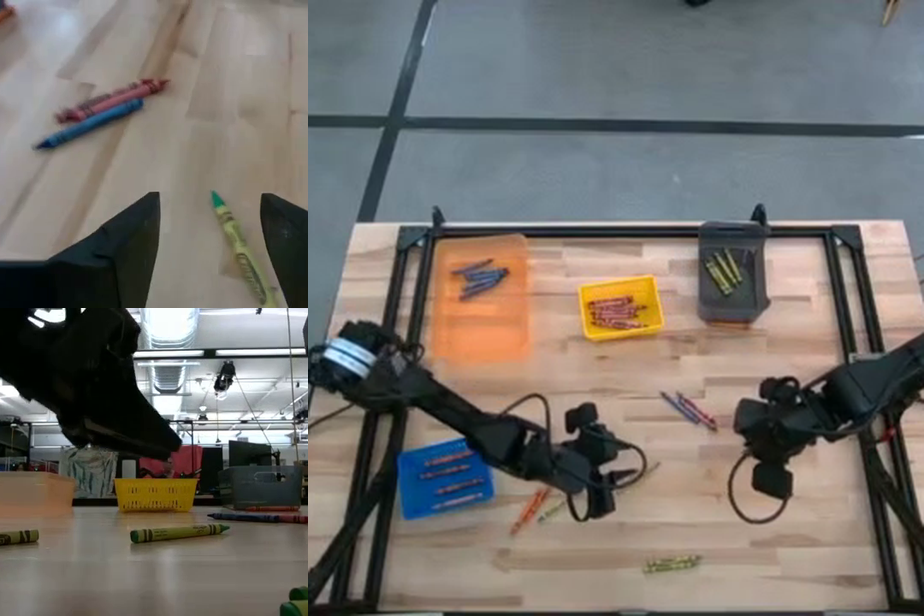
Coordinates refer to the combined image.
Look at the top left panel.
For the fingers to point right at the green crayon seen at (239,248), the wrist-cam view says move down.
In the tool frame, the blue crayon seen at (88,124) is offset from the fingertips by 9cm to the left, 1cm up and 11cm forward.
The left/right displacement of the green crayon seen at (239,248) relative to the tool tip is 2cm to the right.
Projected onto the approach axis, the distance from the fingertips to the green crayon seen at (239,248) comes to 4cm.
